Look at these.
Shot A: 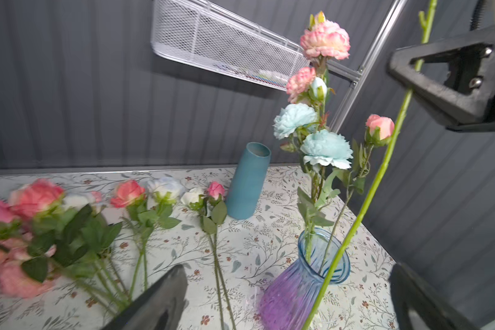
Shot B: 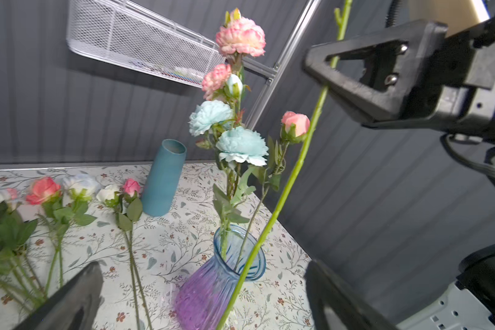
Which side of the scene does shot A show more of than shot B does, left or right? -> left
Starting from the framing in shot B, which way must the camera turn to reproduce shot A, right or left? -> left
